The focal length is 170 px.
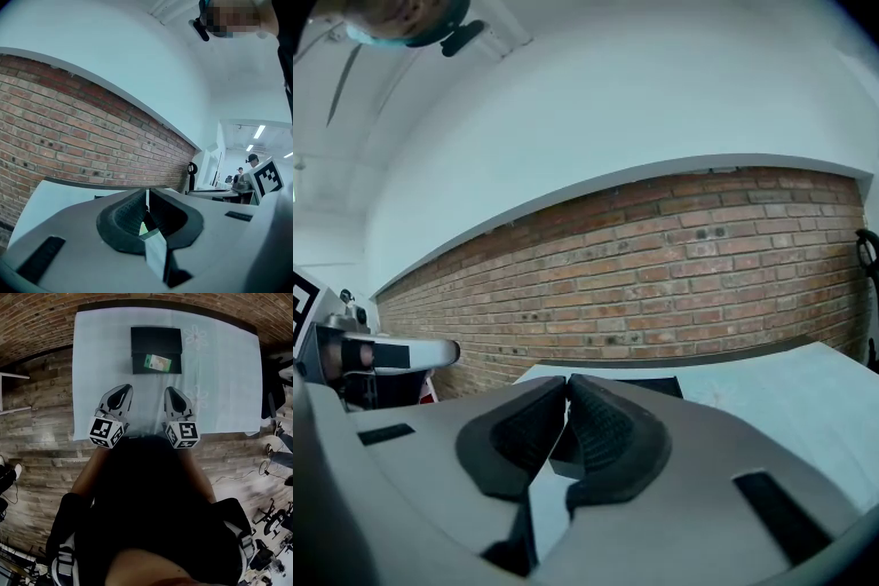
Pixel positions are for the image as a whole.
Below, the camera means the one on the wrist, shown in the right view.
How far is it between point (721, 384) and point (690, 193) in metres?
0.629

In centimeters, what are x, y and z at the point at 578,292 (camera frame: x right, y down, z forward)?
(-3.0, -0.2, 69.6)

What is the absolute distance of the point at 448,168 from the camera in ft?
2.268

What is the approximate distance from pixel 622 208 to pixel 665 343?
529mm

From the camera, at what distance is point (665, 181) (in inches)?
21.54

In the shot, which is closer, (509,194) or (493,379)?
(509,194)

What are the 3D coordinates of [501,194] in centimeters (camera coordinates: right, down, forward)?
(-33.7, -40.1, 59.9)

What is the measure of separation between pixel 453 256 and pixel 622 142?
1096 millimetres

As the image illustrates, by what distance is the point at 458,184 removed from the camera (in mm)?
673

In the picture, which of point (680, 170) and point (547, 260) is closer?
point (680, 170)

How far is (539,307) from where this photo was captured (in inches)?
29.78

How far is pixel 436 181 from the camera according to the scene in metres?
0.734

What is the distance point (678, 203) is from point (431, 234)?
4.172ft

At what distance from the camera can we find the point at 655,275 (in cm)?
60.4

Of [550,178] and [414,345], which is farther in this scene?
[550,178]

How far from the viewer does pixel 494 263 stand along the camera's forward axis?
809mm

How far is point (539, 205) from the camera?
614 mm
